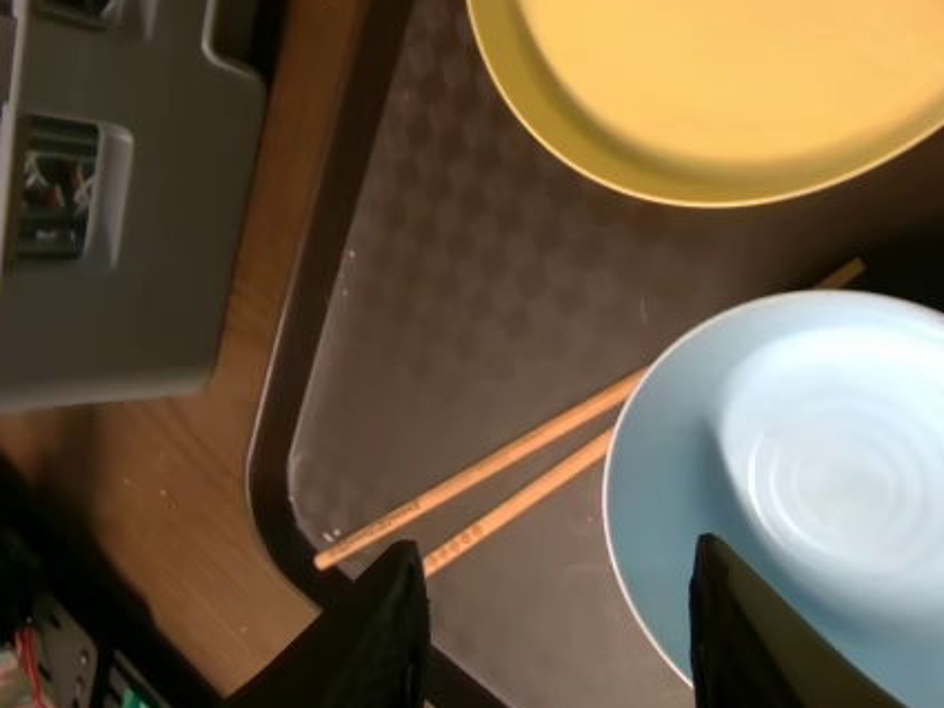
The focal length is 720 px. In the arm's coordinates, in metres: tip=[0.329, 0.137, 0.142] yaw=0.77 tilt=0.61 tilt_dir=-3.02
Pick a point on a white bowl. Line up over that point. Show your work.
White bowl: at (845, 438)
Spot straight below the gripper: (775, 420)
Offset right in the picture: about 0.020 m
Offset up in the picture: about -0.004 m
Picture right, in the arm's axes = (cos(yaw), sin(yaw)) = (cos(0.77), sin(0.77)) = (0.718, 0.696)
Picture up, in the arm's axes = (-sin(yaw), cos(yaw)) = (-0.696, 0.718)
Move = offset right * picture right + offset up * picture up = 0.020 * (0.718, 0.696) + (-0.004) * (-0.696, 0.718) = (0.017, 0.011) m
New position = tip + move = (0.329, 0.137) + (0.017, 0.011) = (0.346, 0.148) m
Length of the move = sqrt(0.017^2 + 0.011^2) = 0.02025 m
Lined up already (within 0.02 m)? 0.02025 >= 0.02, so no
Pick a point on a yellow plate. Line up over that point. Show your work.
Yellow plate: at (731, 69)
Spot straight below the gripper: (775, 420)
Offset right in the picture: about -0.017 m
Offset up in the picture: about 0.109 m
Picture right, in the arm's axes = (cos(yaw), sin(yaw)) = (cos(0.77), sin(0.77)) = (0.718, 0.696)
Picture up, in the arm's axes = (-sin(yaw), cos(yaw)) = (-0.696, 0.718)
Move = offset right * picture right + offset up * picture up = -0.017 * (0.718, 0.696) + 0.109 * (-0.696, 0.718) = (-0.088, 0.066) m
New position = tip + move = (0.329, 0.137) + (-0.088, 0.066) = (0.241, 0.203) m
Length of the move = sqrt((-0.088)^2 + 0.066^2) = 0.110 m
Lined up already (within 0.02 m)? 0.110 >= 0.02, so no
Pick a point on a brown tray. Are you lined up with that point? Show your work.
Brown tray: at (498, 282)
Spot straight below the gripper: (775, 420)
Offset right in the picture: about -0.105 m
Offset up in the picture: about 0.041 m
Picture right, in the arm's axes = (cos(yaw), sin(yaw)) = (cos(0.77), sin(0.77)) = (0.718, 0.696)
Picture up, in the arm's axes = (-sin(yaw), cos(yaw)) = (-0.696, 0.718)
Move = offset right * picture right + offset up * picture up = -0.105 * (0.718, 0.696) + 0.041 * (-0.696, 0.718) = (-0.104, -0.044) m
New position = tip + move = (0.329, 0.137) + (-0.104, -0.044) = (0.225, 0.093) m
Length of the move = sqrt((-0.104)^2 + (-0.044)^2) = 0.113 m
Lined up (within 0.02 m)? 0.113 >= 0.02, so no
